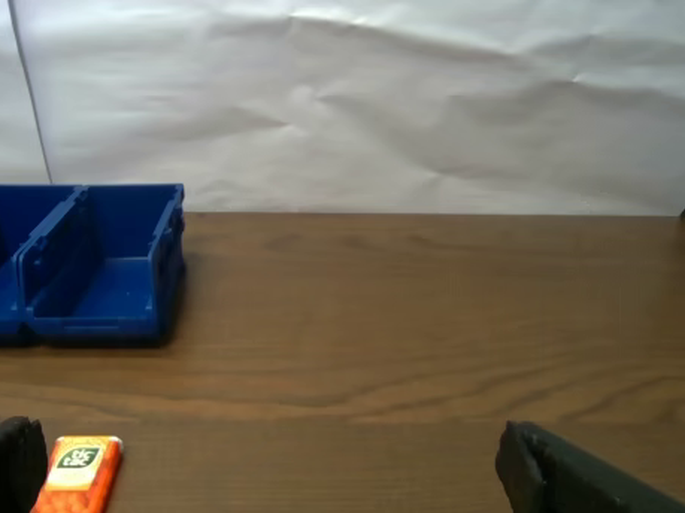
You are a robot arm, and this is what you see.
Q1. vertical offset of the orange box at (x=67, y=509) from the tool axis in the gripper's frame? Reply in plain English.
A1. In the wrist view, the vertical jog that puts the tool tip in line with the orange box at (x=67, y=509) is 15.0 cm down.

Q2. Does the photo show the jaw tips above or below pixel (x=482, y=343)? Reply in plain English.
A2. In the photo, the jaw tips are below pixel (x=482, y=343).

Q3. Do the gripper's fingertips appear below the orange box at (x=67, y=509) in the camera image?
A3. No.

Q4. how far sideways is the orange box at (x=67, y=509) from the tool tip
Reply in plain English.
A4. To line the gripper up with the orange box at (x=67, y=509), it needs to move 10.9 cm to the left.

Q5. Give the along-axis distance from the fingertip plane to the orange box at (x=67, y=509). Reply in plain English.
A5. The along-axis distance from the fingertips to the orange box at (x=67, y=509) works out to 8.6 cm.

